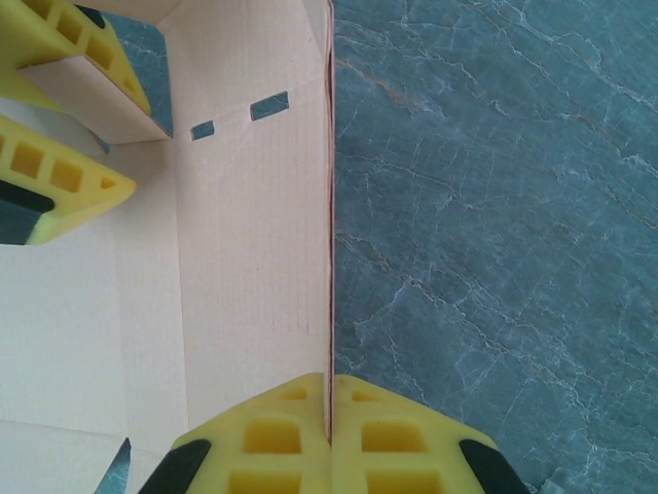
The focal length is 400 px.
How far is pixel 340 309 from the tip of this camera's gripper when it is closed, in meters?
0.15

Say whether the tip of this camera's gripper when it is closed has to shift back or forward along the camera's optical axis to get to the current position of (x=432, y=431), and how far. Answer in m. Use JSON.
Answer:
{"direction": "back", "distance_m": 0.027}

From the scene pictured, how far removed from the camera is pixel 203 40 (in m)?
0.14

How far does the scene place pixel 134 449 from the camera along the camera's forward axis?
0.623 feet

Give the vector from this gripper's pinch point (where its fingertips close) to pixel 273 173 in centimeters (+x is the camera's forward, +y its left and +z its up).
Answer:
(3.7, 1.9, 5.8)

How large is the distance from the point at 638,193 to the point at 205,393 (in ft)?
0.92

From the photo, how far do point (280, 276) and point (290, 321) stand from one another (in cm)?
1.5

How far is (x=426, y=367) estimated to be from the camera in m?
0.24

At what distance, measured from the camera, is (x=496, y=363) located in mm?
240

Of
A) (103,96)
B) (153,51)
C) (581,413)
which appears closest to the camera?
(103,96)

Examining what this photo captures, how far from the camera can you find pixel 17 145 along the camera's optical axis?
0.394 ft

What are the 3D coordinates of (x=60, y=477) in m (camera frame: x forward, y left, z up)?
(0.184, 0.126, -0.108)

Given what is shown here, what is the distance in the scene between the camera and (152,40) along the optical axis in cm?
26.3

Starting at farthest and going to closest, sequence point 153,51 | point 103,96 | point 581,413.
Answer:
point 153,51, point 581,413, point 103,96

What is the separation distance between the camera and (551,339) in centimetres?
24.2

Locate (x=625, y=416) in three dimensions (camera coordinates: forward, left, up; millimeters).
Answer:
(237, -174, -103)

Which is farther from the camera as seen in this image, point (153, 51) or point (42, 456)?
point (153, 51)

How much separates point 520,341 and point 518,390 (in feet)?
0.10

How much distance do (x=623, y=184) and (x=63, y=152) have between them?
304mm

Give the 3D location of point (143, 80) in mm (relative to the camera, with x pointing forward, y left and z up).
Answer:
(259, 123, 106)

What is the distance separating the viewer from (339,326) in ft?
0.79

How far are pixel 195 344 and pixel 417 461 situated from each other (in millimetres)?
129

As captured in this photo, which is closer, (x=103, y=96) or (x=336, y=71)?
(x=103, y=96)

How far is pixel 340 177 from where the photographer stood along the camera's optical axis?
254 mm

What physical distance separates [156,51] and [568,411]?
342 mm

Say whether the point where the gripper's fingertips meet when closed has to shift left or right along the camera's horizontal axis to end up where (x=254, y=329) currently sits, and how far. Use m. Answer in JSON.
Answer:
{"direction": "left", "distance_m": 0.028}
